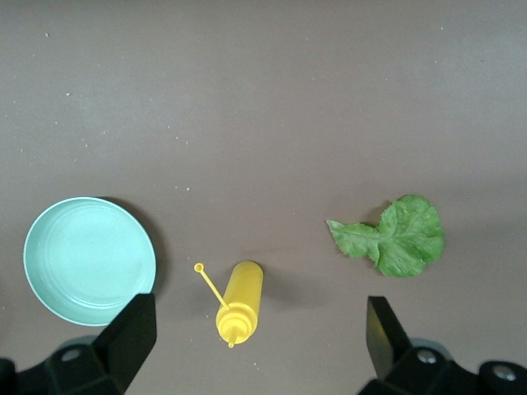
To move the view from the ruffled green lettuce leaf over to the yellow squeeze bottle at (241, 300), should the camera pan right or left?
(a) left
(b) right
Answer: a
A crop window is centered on the ruffled green lettuce leaf. To re-center it on the yellow squeeze bottle at (241, 300), which way should it slide, right or left?
(a) right
(b) left
Answer: b
Compared with the ruffled green lettuce leaf, does the yellow squeeze bottle at (241, 300) have more room between it and the photo's bottom edge?
(a) no
(b) yes
Answer: a
